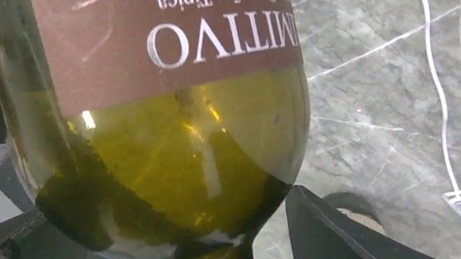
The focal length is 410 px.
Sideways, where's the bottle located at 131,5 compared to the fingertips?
Left 0.8 cm
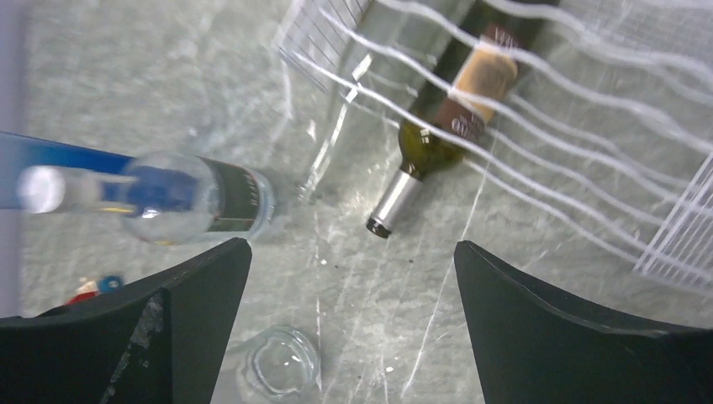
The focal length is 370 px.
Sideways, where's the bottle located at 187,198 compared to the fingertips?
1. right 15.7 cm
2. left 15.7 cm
2
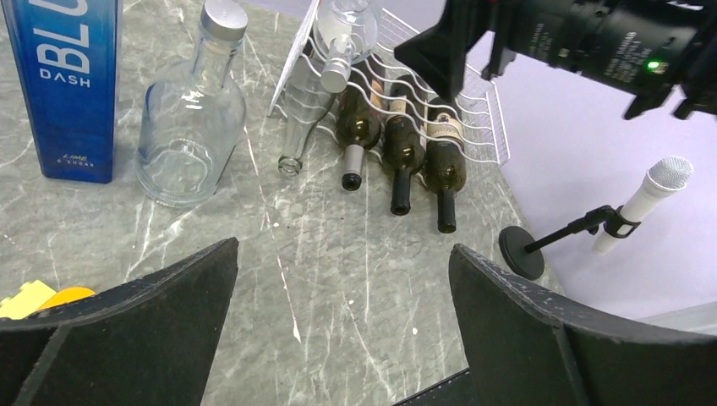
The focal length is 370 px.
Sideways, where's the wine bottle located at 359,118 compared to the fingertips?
Right 0.6 cm
